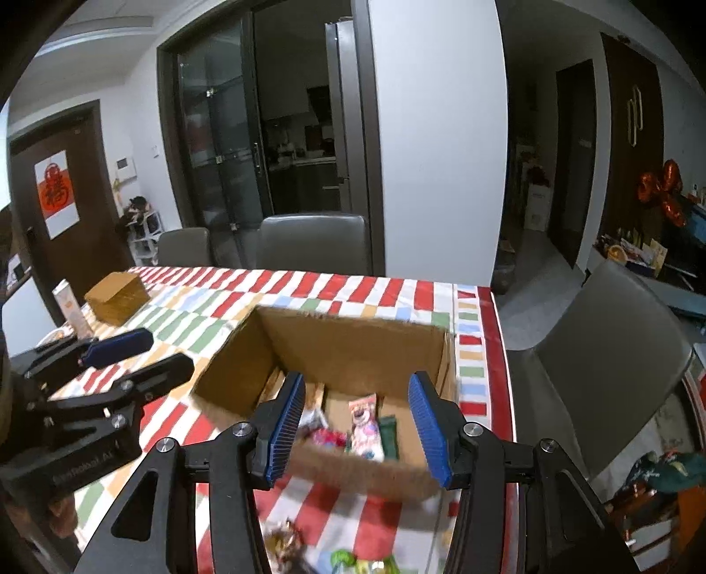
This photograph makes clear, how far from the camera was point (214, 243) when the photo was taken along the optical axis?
1.89 meters

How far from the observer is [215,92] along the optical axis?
1.16 meters

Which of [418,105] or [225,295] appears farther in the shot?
[418,105]

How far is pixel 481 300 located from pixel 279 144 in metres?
3.82

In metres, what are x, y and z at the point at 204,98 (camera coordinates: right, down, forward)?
(-1.007, -1.355, 1.193)

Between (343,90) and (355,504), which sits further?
(343,90)

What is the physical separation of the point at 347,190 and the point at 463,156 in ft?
2.45

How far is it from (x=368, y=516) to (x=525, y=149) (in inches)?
157.06

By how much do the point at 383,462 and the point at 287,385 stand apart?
0.330 feet

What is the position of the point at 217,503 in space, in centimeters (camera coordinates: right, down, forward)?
(-3.4, 4.8, 4.6)

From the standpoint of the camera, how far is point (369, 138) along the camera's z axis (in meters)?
1.09

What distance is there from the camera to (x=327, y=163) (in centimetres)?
306.5

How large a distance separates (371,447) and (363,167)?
4.345ft

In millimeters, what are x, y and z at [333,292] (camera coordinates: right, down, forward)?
(-52, -26, 608)

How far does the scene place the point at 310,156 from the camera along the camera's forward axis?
3308mm

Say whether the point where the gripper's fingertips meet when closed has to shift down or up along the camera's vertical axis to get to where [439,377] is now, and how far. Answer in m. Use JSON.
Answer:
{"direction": "down", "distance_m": 0.046}

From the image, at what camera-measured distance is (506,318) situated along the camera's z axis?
157.7cm

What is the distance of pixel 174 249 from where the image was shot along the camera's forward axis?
0.87m

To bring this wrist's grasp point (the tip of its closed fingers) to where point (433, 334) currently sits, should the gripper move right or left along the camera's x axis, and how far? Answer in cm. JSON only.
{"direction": "right", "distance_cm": 7.6}

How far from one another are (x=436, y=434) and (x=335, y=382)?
0.29 meters

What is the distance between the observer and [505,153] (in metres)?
0.95

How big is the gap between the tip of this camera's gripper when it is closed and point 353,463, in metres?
0.09

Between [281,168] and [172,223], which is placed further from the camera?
[281,168]

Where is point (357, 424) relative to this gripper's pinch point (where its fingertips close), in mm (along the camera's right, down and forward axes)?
(-1, 111, 181)

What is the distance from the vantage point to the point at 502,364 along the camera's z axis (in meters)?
0.39

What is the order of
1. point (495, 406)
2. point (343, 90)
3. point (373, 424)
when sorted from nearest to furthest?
point (373, 424)
point (495, 406)
point (343, 90)

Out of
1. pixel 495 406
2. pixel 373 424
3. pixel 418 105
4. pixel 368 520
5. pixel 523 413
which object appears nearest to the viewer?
pixel 368 520
